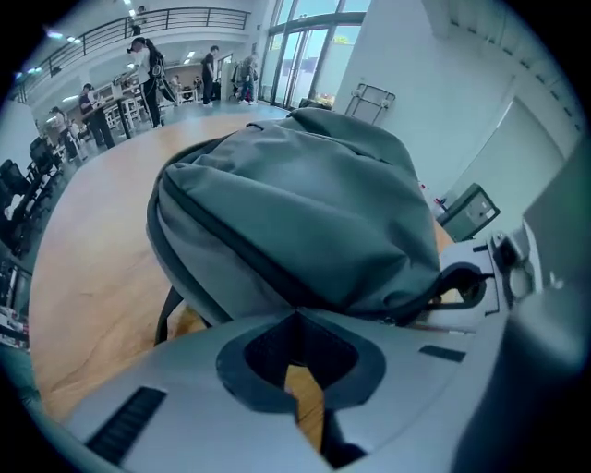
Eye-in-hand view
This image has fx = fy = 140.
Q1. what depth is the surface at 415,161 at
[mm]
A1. 1483 millimeters

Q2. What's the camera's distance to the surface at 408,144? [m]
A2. 1.444 meters

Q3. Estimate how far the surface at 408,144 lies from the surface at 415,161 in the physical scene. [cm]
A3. 26.0 centimeters

